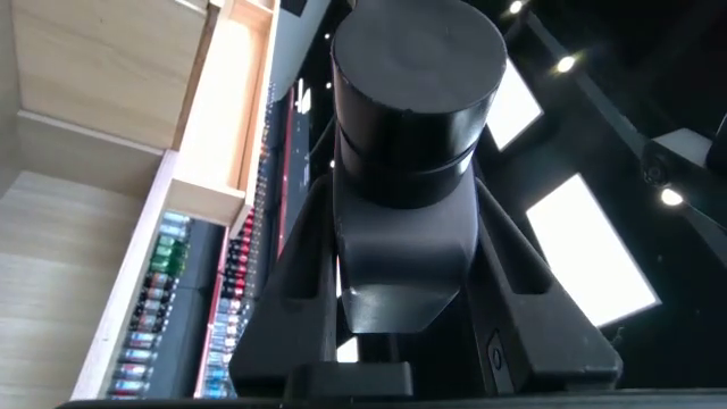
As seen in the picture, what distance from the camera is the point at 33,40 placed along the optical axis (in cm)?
57.5

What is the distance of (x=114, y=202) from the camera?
2.552 feet

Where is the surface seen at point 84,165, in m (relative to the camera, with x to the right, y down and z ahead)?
(-0.565, -0.075, 0.751)

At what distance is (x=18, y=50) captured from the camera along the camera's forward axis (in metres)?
0.582

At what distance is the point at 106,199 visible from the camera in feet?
2.559

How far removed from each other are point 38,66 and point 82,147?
0.544 feet

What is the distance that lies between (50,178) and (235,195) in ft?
1.239

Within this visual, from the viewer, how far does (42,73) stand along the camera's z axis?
61.3cm

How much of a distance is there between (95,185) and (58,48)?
0.304 metres

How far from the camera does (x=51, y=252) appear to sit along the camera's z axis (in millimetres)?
651

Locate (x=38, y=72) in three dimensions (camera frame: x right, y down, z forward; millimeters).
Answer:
(-537, -217, 611)

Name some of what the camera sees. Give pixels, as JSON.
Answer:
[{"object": "black-capped dark bottle", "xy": [415, 148]}]

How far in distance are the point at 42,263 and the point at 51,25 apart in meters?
0.393

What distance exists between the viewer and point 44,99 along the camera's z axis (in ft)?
2.117

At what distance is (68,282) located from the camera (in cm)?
62.4
